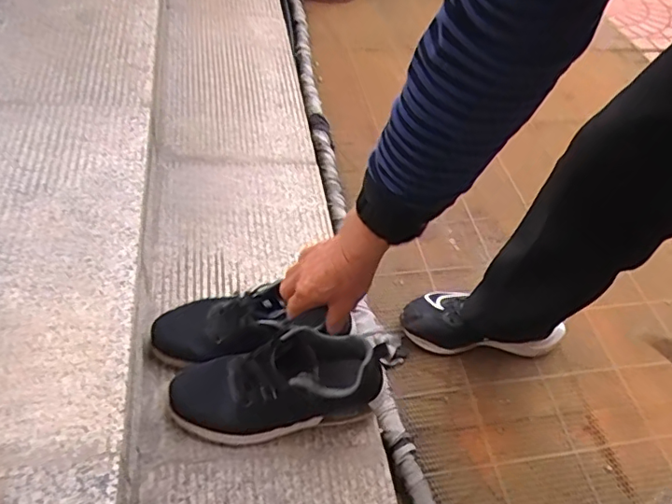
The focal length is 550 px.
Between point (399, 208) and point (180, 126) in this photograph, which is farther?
point (180, 126)

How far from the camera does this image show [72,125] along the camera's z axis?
853 millimetres

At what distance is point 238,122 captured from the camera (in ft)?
3.62

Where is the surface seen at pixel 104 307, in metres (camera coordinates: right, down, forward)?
(-0.273, 0.065, 0.655)

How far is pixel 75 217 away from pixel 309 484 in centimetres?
46.0

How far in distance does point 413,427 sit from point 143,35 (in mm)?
863

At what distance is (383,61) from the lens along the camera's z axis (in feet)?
5.30

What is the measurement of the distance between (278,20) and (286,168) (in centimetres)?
53.5

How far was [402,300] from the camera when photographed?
3.420ft

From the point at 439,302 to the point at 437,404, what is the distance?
17.1 cm

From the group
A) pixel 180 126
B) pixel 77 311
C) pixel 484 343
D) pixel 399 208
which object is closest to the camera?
pixel 399 208

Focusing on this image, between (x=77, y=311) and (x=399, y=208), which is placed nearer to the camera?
(x=399, y=208)

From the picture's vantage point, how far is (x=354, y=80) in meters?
1.49

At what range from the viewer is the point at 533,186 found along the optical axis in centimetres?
114.1

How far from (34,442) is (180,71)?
2.807 feet

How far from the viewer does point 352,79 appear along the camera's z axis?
58.76 inches

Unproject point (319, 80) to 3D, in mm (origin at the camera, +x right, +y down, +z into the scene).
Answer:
(-42, -444, 1439)

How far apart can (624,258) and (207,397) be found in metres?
0.54

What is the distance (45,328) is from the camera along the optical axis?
2.045 ft

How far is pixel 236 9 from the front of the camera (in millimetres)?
1404

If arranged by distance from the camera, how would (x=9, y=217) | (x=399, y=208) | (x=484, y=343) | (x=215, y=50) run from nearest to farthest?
(x=399, y=208)
(x=9, y=217)
(x=484, y=343)
(x=215, y=50)

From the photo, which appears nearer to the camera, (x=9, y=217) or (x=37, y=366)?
(x=37, y=366)

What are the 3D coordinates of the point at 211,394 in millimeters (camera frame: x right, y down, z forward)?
(-150, 172, 670)
